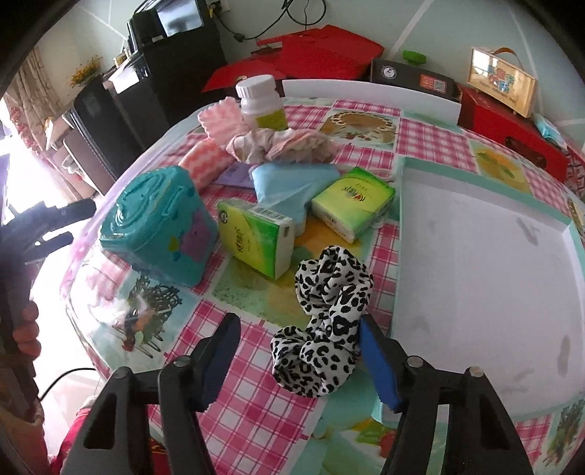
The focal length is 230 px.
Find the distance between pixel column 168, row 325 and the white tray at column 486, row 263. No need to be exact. 30 cm
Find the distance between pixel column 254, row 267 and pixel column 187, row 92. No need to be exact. 74 cm
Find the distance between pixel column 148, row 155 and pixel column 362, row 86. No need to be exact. 47 cm
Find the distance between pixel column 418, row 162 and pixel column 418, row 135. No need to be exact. 13 cm
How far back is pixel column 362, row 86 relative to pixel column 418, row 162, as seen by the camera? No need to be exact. 16 cm
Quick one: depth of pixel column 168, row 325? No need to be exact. 17 cm
